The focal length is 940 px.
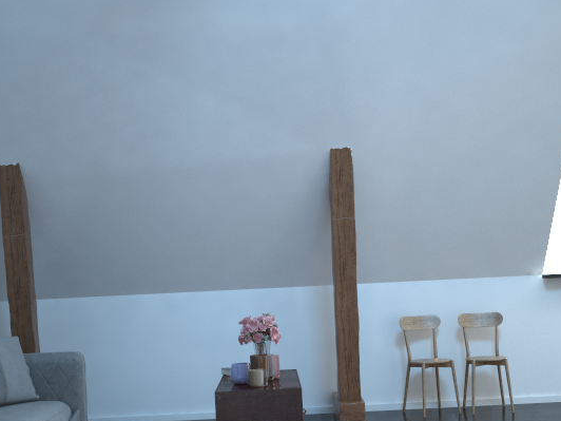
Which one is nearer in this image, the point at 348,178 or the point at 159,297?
the point at 348,178

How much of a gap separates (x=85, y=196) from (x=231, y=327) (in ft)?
4.83

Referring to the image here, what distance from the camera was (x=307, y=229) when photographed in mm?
6660

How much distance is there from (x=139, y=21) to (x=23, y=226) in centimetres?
163

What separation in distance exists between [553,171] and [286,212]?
185cm

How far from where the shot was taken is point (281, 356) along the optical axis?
22.8 feet

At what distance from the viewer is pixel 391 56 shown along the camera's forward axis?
5.87 metres

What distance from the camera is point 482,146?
6296mm

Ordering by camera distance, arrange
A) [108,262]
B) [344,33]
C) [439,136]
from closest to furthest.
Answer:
[344,33], [439,136], [108,262]

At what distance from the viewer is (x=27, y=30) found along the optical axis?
5669 millimetres

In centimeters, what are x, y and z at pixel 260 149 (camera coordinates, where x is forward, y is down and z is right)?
(624, -41, -13)

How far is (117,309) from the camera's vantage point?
6.95 metres

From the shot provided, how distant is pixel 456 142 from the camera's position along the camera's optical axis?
20.6ft

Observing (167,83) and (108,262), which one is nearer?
(167,83)

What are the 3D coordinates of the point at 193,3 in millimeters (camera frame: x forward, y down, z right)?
(5614, -1227, -518)

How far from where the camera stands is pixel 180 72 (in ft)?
19.3

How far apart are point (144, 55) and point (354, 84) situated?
1328 mm

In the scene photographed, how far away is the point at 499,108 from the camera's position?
613cm

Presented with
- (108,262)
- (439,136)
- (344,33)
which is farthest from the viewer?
(108,262)

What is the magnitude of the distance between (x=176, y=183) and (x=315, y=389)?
189 centimetres

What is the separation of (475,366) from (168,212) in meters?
2.41

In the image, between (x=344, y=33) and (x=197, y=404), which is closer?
(x=344, y=33)

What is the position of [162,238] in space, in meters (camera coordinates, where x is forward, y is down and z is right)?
(6.66, 0.20, -0.84)
